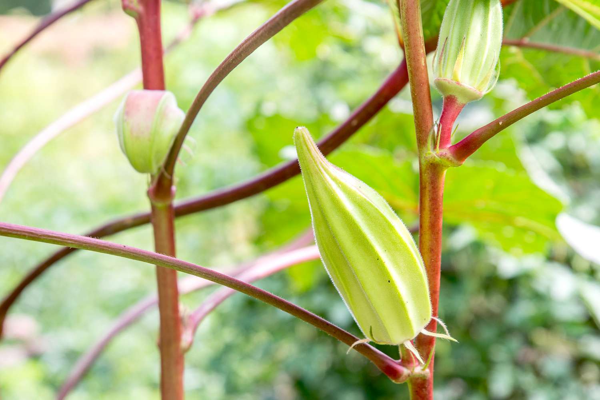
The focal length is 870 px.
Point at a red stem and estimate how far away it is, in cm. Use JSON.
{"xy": [448, 120], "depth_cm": 28.9}
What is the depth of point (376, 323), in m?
0.28
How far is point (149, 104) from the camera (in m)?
0.32
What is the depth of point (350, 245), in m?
0.28
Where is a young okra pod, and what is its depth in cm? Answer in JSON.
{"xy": [364, 251], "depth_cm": 28.5}
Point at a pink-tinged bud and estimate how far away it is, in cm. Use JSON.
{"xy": [147, 128], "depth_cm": 31.5}
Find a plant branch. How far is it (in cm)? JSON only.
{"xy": [246, 277], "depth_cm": 40.9}
